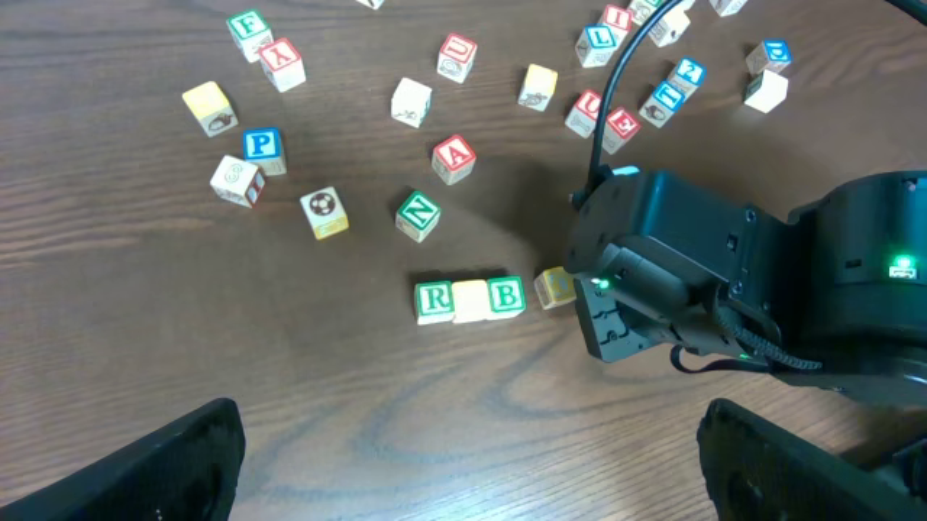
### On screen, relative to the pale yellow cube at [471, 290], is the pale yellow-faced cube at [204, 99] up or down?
up

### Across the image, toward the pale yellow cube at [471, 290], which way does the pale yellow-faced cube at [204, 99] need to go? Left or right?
right

